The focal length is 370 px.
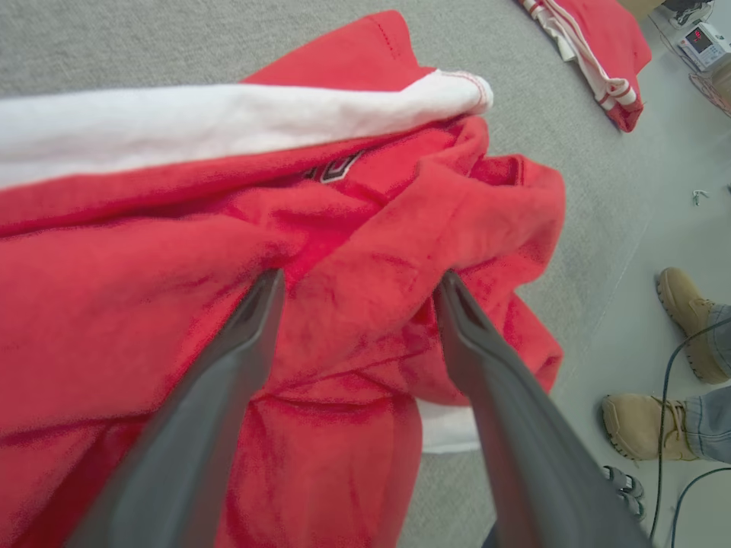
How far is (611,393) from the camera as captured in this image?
715 mm

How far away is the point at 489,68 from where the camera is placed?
0.780 feet

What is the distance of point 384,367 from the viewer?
111mm

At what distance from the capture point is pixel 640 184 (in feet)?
1.05

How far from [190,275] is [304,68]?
0.314 ft

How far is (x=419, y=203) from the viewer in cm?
9.8

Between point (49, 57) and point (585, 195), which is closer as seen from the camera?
point (49, 57)

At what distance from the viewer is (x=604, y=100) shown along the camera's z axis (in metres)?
0.31

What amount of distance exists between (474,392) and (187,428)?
0.06 metres

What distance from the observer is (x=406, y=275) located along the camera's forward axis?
96 millimetres

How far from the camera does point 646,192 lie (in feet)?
1.06

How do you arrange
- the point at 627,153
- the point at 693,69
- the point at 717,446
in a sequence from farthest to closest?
the point at 693,69
the point at 717,446
the point at 627,153

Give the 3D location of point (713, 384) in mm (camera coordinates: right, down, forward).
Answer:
(808, 258, 872)

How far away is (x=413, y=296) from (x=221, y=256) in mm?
49

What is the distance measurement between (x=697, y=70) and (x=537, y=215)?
3.27m

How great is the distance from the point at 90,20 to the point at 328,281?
12.6 centimetres

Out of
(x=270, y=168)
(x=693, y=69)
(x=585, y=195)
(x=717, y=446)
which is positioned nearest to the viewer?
(x=270, y=168)

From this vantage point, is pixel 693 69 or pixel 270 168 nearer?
pixel 270 168

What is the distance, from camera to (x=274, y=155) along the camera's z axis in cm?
9.6

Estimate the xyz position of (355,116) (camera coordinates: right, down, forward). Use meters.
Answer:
(-0.003, -0.046, 0.107)

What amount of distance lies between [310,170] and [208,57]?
0.07 metres

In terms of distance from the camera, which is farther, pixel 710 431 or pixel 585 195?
pixel 710 431

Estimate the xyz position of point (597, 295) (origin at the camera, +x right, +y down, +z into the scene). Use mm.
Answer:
(144, 13, 235)
